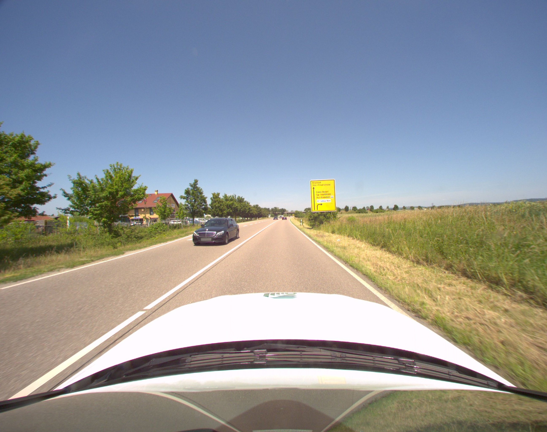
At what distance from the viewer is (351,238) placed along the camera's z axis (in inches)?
477

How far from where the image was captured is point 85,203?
1422 centimetres

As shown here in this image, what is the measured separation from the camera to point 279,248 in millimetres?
9614

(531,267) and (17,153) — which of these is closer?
(531,267)

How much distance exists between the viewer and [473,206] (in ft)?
33.1

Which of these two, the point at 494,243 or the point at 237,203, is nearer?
the point at 494,243

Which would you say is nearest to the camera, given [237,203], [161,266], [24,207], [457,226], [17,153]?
[161,266]

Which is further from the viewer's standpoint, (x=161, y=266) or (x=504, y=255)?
(x=161, y=266)

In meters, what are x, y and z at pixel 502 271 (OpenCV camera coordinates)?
(4.51, 1.12, 4.11)

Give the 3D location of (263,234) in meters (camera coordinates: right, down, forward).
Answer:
(-1.14, 1.61, 16.80)

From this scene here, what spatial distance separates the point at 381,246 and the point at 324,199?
1431 cm

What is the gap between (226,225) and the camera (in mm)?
12655

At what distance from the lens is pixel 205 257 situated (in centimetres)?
765

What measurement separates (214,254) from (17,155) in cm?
1375

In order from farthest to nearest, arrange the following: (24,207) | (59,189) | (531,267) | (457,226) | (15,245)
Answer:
(15,245), (59,189), (24,207), (457,226), (531,267)

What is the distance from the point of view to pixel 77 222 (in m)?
22.2

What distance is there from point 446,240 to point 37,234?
28656mm

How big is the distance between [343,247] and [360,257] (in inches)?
86.8

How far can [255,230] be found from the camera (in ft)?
73.7

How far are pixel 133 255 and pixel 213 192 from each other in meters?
39.4

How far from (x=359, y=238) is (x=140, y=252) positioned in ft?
35.2

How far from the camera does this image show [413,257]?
6595 millimetres

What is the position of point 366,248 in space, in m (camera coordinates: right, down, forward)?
(3.78, 1.41, 8.70)
